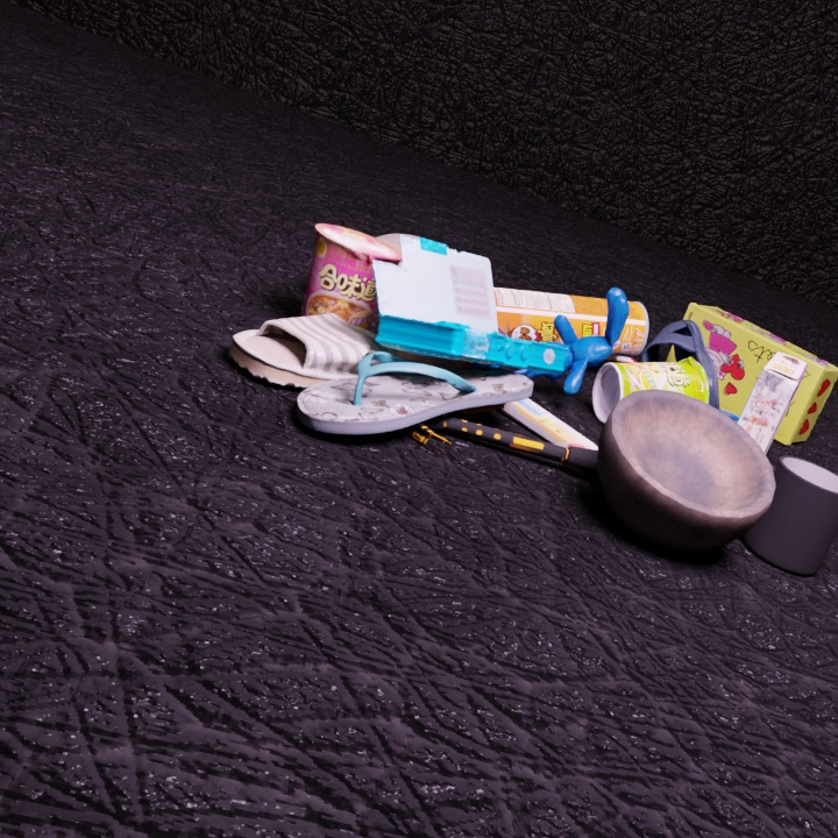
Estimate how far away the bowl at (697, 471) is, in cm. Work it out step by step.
Edge pixels: (596, 471), (773, 471)
Real span across the view: about 15.9 cm
Span in pixels = 773 - 596 = 177 px
Focal length: about 1070 px
Depth = focal length * real span / span in pixels = 1070 * 15.9 / 177 = 96.1 cm
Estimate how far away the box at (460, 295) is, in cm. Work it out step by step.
Edge pixels: (377, 315), (570, 349)
Real span across the view: about 19.7 cm
Span in pixels = sqrt((570 - 377)^2 + (349 - 315)^2) = 196 px
Depth = focal length * real span / span in pixels = 1070 * 19.7 / 196 = 107.5 cm
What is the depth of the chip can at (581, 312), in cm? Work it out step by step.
Edge pixels: (496, 312), (649, 330)
Real span across the view: about 19.7 cm
Span in pixels = sqrt((649 - 496)^2 + (330 - 312)^2) = 154 px
Depth = focal length * real span / span in pixels = 1070 * 19.7 / 154 = 136.9 cm
